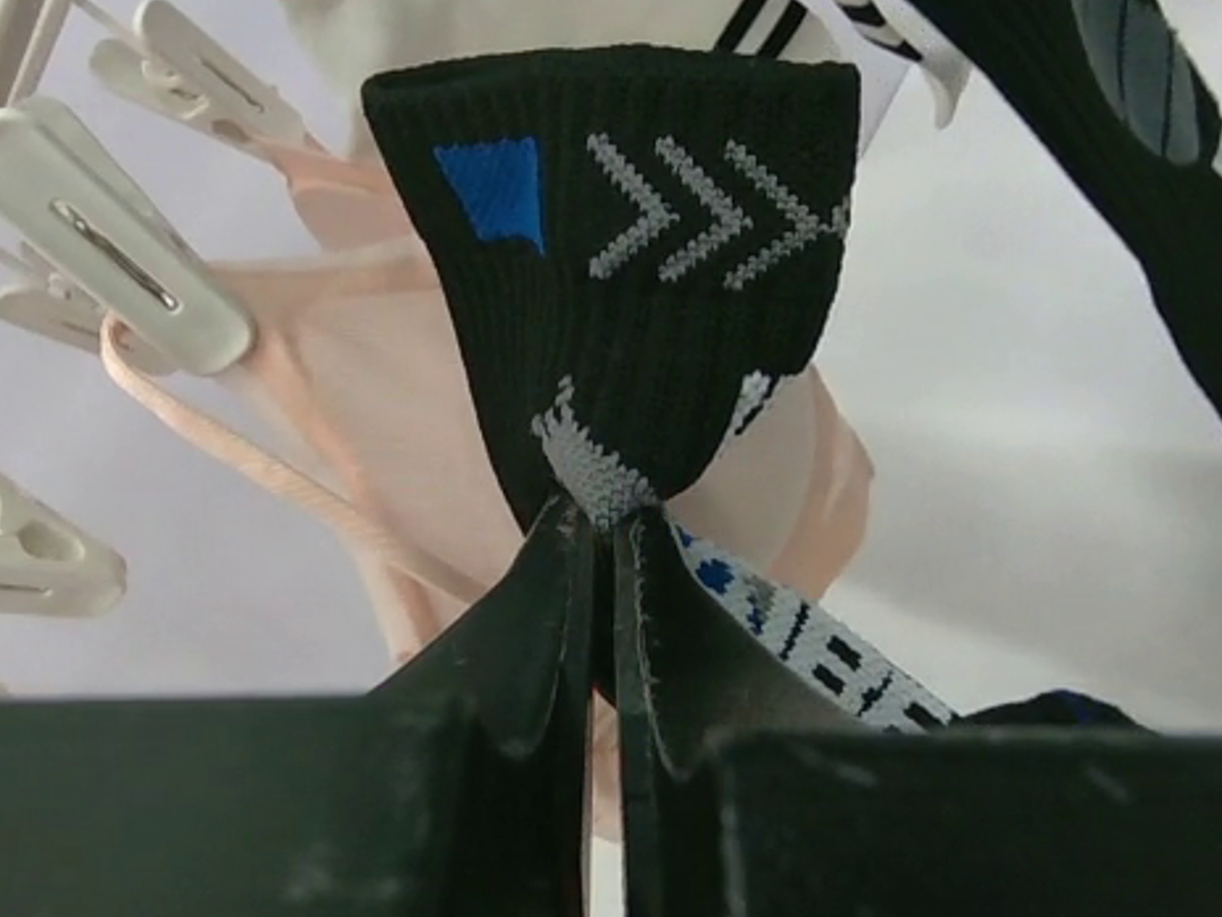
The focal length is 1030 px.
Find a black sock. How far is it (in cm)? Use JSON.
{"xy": [641, 230], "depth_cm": 11.9}
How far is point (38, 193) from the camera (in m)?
0.148
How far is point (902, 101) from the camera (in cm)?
64.1
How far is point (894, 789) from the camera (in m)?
0.032
